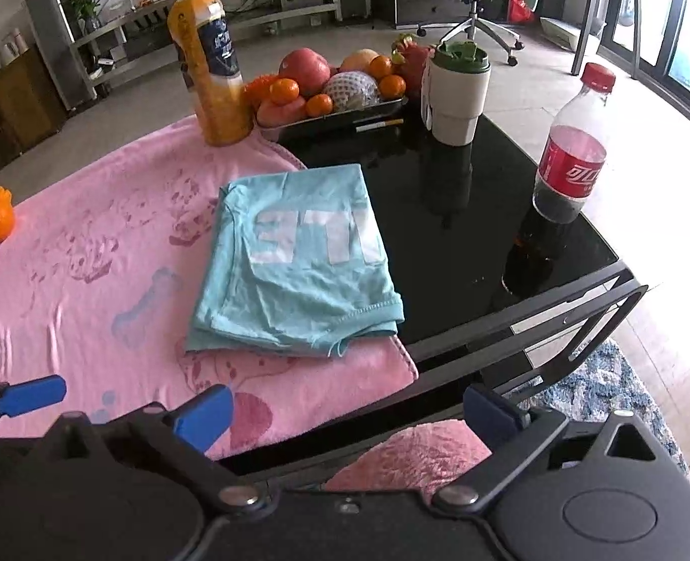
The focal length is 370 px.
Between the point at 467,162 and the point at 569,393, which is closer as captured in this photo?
the point at 467,162

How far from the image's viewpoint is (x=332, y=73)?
0.549 m

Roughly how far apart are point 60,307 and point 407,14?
2323 mm

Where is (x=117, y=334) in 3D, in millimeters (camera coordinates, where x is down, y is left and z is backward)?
(61, 271, -384)

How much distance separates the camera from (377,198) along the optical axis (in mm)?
473

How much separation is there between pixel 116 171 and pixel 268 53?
5.494 feet

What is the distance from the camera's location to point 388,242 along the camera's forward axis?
42.6 cm

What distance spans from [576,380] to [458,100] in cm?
58.7

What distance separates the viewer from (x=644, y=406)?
586 mm

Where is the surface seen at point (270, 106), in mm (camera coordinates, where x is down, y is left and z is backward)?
(-268, 114, -527)

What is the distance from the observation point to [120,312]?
0.402 meters

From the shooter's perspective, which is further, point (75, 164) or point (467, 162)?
point (75, 164)

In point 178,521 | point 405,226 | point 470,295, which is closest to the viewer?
point 178,521

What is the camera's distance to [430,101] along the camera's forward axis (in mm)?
504

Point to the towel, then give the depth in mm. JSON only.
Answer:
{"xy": [90, 273], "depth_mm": 447}

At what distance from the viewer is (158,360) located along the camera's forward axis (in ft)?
1.184

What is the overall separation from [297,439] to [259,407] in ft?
0.151

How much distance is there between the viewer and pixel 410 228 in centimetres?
43.7
